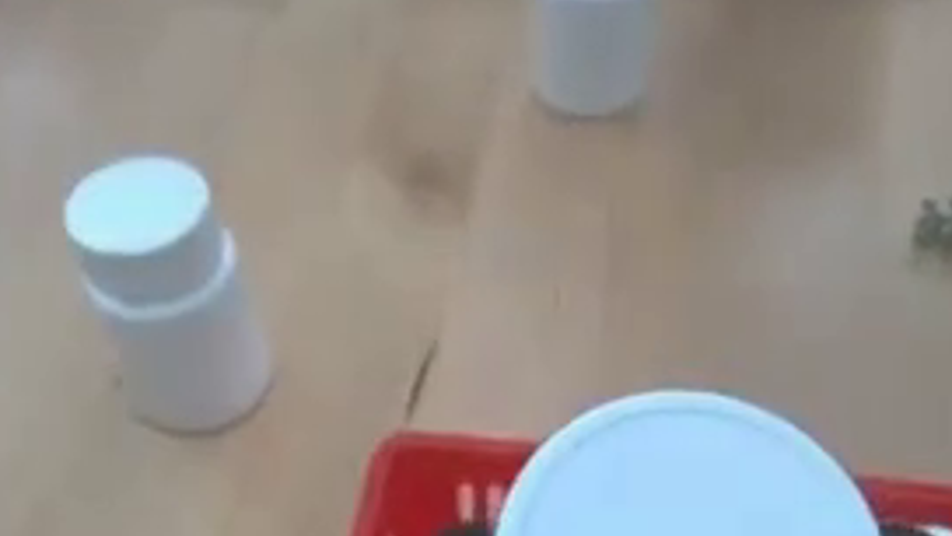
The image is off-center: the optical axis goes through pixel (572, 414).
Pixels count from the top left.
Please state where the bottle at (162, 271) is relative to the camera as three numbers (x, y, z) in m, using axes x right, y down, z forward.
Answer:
-0.100, -0.034, 0.280
